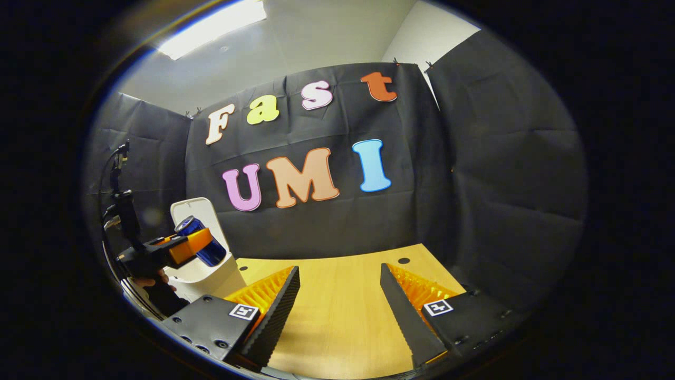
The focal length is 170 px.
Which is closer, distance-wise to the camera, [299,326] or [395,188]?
[299,326]

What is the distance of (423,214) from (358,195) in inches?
13.65

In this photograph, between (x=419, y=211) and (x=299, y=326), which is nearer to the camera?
(x=299, y=326)

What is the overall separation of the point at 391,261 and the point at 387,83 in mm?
1047

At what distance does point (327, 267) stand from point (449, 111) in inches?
42.09

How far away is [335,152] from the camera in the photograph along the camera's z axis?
792 mm

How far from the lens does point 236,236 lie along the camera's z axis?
3.107 ft

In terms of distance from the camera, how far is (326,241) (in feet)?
2.851

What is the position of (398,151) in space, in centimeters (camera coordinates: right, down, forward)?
(30.8, -30.0, 75.4)

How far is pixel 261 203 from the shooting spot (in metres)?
0.885

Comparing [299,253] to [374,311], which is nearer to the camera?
[374,311]

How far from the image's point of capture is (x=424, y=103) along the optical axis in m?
0.677

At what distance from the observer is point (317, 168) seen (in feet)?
2.673

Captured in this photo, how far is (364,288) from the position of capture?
54.8cm

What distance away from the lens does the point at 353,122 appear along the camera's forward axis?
0.752 m

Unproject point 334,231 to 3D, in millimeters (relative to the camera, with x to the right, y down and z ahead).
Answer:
(2, 142, 855)

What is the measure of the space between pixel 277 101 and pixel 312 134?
35.1 cm
